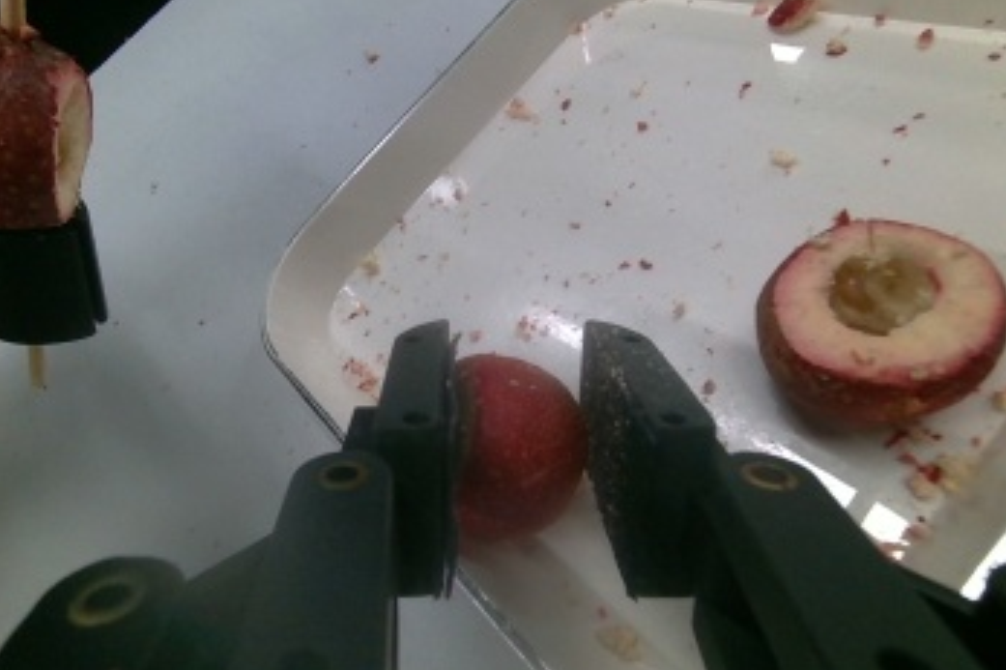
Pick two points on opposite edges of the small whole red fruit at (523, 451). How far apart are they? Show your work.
True span ≈ 2.5 cm
Opposite edges: (523, 361), (523, 535)
Span in pixels = 535 - 361 = 174 px
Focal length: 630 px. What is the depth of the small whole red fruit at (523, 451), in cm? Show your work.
Depth = focal length * true span / span in pixels = 630 * 2.5 / 174 = 9.1 cm
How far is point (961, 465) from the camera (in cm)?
8.8
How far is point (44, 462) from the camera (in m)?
0.20
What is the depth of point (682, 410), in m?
0.07
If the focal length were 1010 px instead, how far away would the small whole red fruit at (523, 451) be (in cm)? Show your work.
Depth = focal length * true span / span in pixels = 1010 * 2.5 / 174 = 14.5 cm
